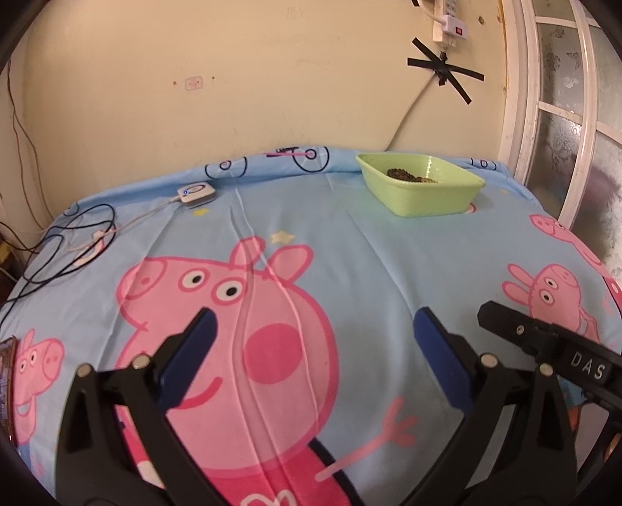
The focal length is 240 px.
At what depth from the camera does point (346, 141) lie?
0.44m

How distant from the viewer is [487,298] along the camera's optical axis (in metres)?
0.18

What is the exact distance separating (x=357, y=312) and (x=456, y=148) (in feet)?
1.71

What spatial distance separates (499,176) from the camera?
0.42 meters

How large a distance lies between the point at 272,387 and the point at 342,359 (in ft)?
0.16

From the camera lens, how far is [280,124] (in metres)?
0.40

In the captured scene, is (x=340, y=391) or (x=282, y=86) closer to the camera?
(x=340, y=391)

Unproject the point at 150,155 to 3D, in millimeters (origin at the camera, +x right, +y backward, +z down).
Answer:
(-328, -373, -185)

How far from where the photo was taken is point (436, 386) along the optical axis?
12.2 cm

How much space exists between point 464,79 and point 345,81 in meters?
0.30

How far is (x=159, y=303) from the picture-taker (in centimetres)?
18.5

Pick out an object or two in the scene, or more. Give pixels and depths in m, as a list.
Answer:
- green tray (423, 198): 0.276 m

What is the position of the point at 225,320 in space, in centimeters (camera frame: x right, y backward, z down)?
(-6.9, -17.4, 5.7)

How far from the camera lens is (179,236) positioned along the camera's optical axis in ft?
0.91

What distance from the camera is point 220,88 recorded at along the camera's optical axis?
0.34 m

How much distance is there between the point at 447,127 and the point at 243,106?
444 mm

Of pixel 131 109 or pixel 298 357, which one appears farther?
pixel 131 109

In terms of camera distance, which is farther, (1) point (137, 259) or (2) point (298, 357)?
(1) point (137, 259)
